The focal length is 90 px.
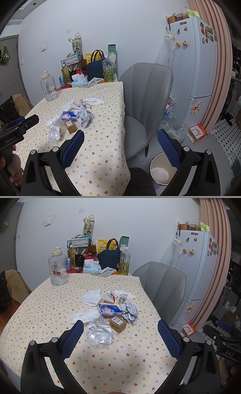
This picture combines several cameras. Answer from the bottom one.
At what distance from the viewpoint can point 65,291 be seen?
1.373 ft

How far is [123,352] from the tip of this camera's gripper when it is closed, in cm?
14.3

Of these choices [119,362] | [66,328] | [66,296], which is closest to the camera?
[119,362]

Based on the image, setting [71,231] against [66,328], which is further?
[71,231]

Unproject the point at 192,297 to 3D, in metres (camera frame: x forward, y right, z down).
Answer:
(0.872, 0.879, 0.036)

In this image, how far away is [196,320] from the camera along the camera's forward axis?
1.093 metres

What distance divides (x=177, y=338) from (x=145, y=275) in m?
0.741

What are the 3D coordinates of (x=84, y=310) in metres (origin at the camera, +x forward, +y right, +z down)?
(0.331, -0.138, 0.060)

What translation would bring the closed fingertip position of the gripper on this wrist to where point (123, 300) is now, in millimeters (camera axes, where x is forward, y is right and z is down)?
(241, 12, -13)

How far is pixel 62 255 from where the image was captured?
428 millimetres

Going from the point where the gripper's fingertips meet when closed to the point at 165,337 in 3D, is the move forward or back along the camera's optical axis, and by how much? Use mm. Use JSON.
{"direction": "back", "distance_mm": 44}

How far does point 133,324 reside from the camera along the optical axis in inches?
11.85

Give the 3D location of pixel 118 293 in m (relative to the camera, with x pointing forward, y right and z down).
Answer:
(0.446, -0.008, -0.007)

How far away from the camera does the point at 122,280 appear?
0.626 metres

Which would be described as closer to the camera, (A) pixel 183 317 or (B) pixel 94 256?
(B) pixel 94 256

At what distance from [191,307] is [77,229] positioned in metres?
1.749

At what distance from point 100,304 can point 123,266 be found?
0.488 metres

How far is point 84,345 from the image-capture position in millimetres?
209

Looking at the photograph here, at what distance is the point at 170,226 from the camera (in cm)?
90.0

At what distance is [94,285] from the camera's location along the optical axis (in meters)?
0.517

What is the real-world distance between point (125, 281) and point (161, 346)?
1.569 feet

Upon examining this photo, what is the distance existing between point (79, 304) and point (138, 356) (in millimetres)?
293

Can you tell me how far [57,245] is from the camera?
84.7cm

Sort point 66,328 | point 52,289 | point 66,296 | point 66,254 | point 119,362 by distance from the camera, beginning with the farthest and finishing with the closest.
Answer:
point 66,254 > point 52,289 > point 66,296 > point 66,328 > point 119,362

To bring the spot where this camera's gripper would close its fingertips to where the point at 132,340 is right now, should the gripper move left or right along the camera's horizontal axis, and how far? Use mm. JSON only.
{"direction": "right", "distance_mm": 36}

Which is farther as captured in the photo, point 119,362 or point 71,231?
point 71,231

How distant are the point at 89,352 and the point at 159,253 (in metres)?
1.324
